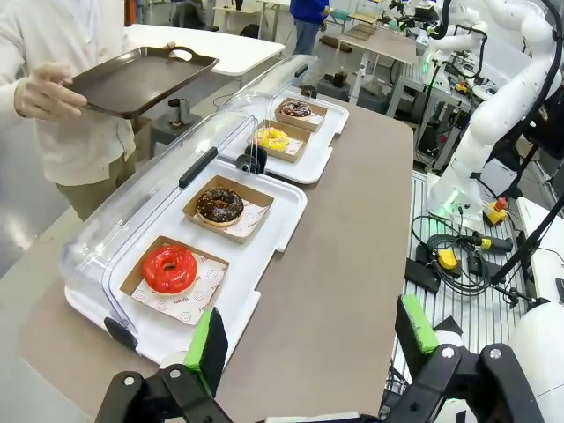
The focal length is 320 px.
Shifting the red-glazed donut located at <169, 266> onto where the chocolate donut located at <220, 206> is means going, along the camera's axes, 0.068 meters right, 0.103 meters up and 0.110 meters forward.
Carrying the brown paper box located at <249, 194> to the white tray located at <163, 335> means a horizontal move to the left in the frame.
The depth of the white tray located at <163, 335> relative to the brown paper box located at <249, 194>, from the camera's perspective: closer.
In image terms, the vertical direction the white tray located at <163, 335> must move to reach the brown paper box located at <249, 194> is up.
